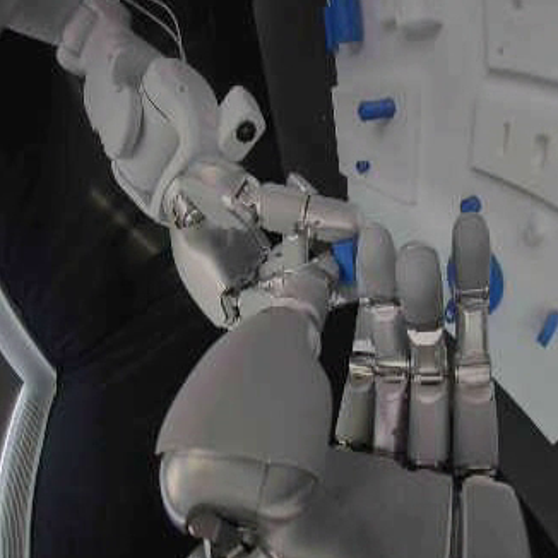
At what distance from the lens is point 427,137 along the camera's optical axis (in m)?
0.175

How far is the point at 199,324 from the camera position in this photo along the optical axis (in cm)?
120.7

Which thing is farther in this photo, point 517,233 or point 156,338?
point 156,338

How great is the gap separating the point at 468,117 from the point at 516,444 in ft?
0.917

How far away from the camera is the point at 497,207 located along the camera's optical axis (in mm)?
128

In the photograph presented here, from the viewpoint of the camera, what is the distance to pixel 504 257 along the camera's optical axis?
0.132m

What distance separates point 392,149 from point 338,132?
10.7 cm

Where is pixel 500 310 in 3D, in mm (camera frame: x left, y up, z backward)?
(-198, -17, -145)

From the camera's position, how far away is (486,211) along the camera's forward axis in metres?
0.139

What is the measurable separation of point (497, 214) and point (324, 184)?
34.0 cm

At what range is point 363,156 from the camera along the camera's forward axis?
0.264 metres

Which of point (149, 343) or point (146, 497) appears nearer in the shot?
point (146, 497)

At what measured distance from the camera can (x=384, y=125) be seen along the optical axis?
21.2 centimetres

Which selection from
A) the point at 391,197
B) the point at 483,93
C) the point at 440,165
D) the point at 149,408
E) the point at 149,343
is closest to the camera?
the point at 483,93

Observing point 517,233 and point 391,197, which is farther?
point 391,197

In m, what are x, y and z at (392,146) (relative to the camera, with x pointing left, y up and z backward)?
(-0.112, 0.115, -0.210)

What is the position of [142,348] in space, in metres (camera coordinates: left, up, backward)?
(0.788, -0.286, -1.204)

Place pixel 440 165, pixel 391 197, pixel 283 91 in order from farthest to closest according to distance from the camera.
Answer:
pixel 283 91
pixel 391 197
pixel 440 165

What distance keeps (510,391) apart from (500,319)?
0.065 meters

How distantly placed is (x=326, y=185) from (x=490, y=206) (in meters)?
0.326

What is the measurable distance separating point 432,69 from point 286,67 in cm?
35.9

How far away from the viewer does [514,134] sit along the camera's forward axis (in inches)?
3.65

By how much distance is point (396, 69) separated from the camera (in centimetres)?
17.8
